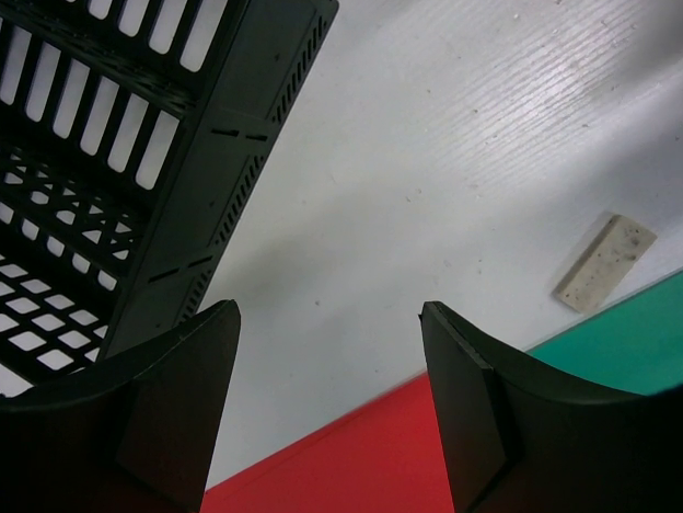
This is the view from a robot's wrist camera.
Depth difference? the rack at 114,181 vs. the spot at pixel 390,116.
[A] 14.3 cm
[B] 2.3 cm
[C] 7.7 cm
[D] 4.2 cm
D

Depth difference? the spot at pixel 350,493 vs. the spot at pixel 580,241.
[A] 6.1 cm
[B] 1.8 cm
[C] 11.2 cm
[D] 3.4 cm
A

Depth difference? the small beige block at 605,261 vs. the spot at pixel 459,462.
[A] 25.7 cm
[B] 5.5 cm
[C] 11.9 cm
C

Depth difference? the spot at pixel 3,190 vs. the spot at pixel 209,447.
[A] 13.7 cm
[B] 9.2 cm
B

